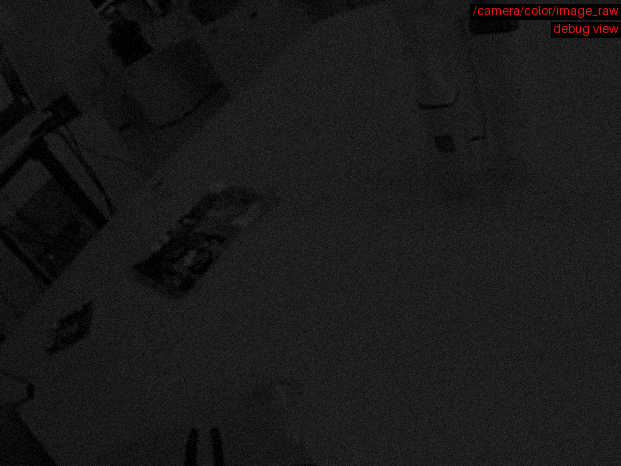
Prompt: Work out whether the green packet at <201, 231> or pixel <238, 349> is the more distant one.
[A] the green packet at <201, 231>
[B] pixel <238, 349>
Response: [A]

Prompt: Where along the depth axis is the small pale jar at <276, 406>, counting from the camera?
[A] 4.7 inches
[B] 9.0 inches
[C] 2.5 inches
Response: [B]

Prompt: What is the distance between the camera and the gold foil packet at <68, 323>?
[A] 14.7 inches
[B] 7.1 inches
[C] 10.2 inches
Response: [A]

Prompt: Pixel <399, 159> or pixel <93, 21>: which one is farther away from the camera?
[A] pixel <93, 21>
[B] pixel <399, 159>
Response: [A]

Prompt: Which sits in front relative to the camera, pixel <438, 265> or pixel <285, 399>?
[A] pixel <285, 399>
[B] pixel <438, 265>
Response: [A]

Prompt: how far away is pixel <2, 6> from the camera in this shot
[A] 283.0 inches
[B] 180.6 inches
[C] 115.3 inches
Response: [C]

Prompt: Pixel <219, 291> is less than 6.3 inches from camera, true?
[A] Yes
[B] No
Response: [B]

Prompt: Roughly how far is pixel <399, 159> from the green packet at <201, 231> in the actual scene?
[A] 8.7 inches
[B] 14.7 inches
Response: [A]

